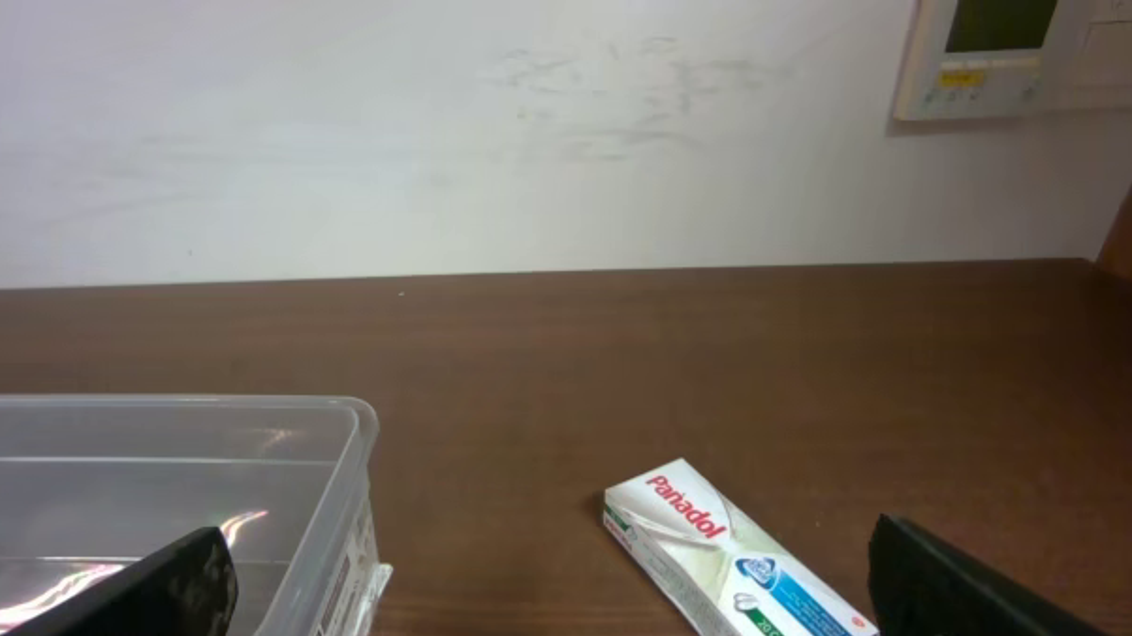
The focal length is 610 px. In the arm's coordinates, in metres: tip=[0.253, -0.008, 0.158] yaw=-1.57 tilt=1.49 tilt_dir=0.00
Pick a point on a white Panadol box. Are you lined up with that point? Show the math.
White Panadol box: pixel (739, 572)
Going straight down, the gripper lands: below the image
Gap right in the image ≈ 0.085 m
Gap up in the image ≈ 0.112 m
Image right, in the arm's axes = (cos(yaw), sin(yaw)) = (cos(-1.57), sin(-1.57)) = (0.001, -1.000)
Image up, in the arm's axes = (-sin(yaw), cos(yaw)) = (1.000, 0.001)
Move = gap right · image right + gap up · image up = 0.085 · (0.001, -1.000) + 0.112 · (1.000, 0.001) = (0.112, -0.085) m
New position = tip + move = (0.253, -0.008) + (0.112, -0.085) = (0.365, -0.093) m
Distance to move = √(0.112² + (-0.085)²) = 0.141 m
Lined up (within 0.02 m)? 0.141 ≥ 0.02, so no
